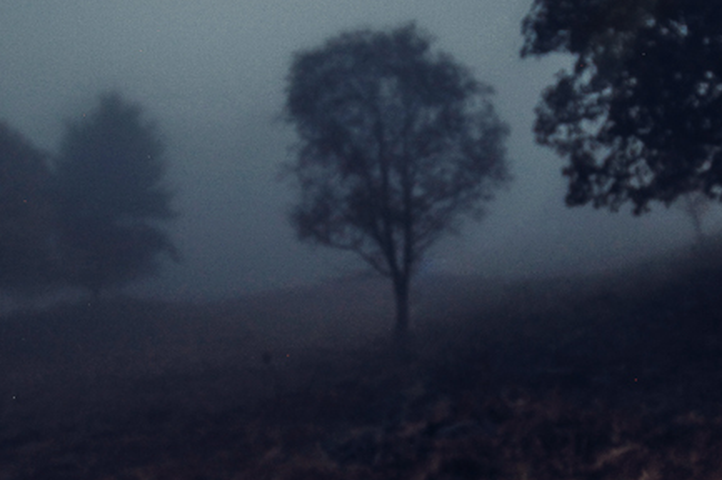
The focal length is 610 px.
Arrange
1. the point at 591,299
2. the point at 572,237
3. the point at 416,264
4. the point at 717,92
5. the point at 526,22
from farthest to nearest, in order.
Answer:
the point at 572,237 > the point at 416,264 > the point at 591,299 > the point at 526,22 > the point at 717,92

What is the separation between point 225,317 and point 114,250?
21.4ft

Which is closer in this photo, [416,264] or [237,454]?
[237,454]

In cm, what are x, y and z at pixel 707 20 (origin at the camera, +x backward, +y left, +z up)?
(-741, -470, 296)

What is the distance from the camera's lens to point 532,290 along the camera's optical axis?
16957mm

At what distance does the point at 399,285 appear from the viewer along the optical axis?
14.7 metres

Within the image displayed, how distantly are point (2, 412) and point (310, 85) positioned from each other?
9.01m

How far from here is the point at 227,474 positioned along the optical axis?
556 centimetres

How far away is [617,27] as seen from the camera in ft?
26.6

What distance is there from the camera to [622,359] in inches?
286

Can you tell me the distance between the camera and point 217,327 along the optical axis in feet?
81.6

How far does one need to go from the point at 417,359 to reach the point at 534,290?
7.48 metres

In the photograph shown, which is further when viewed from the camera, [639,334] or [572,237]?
[572,237]

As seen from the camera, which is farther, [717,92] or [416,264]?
[416,264]

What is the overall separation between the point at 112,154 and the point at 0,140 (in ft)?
16.5

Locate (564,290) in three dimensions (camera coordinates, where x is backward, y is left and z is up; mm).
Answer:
(-15058, -5419, -1331)

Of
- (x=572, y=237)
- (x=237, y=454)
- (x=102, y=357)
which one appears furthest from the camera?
(x=572, y=237)

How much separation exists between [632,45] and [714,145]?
1.81 m

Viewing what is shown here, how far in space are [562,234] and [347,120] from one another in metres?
39.8

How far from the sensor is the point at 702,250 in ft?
56.0

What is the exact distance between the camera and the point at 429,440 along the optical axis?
16.1ft

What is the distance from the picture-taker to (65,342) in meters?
22.4

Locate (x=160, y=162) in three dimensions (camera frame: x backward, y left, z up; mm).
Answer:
(-32303, 9231, 3804)
